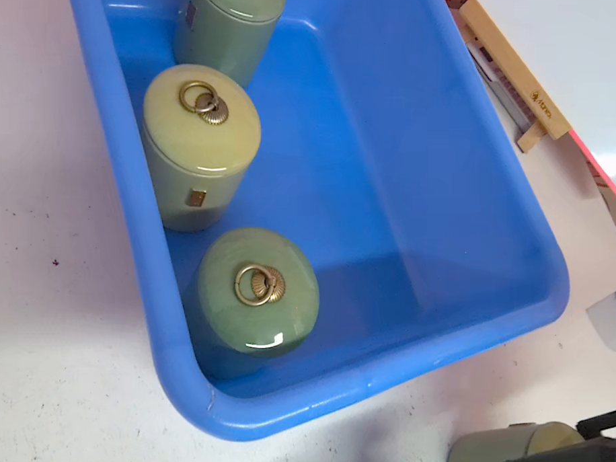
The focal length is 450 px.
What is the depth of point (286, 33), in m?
0.479
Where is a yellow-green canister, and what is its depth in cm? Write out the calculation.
Position in the image: (251, 298)
Edge pixels: (234, 230), (266, 360)
Size in pixels = sqrt((266 - 234)**2 + (360 - 230)**2) = 134 px
Physical size ~ 7.7 cm
Depth = focal length * physical size / size in pixels = 450 * 7.7 / 134 = 25.9 cm
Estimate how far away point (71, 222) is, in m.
0.333
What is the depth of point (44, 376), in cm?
29.5
